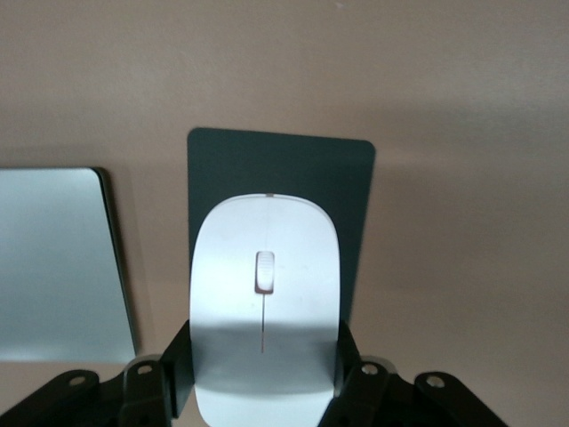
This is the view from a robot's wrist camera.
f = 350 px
Of the two, the point at 354,238 and the white mouse near 265,294, the one nearest the camera is the white mouse near 265,294.
The depth of the point at 202,147 is 0.303 m.
The depth of the point at 158,108 is 0.295 m.
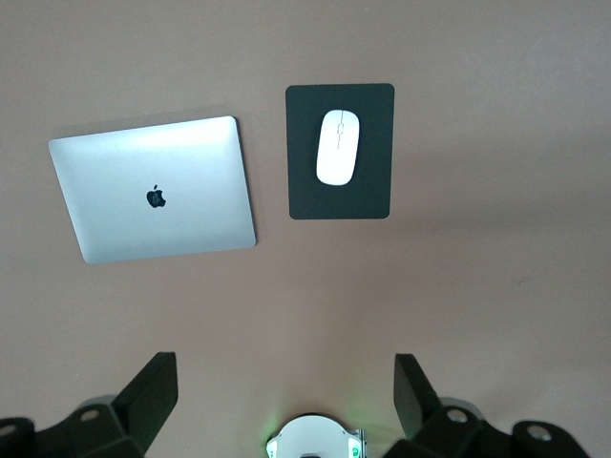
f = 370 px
The depth of the point at 130,294 is 0.662 m.
The depth of the white mouse near 337,146 is 0.554 m.
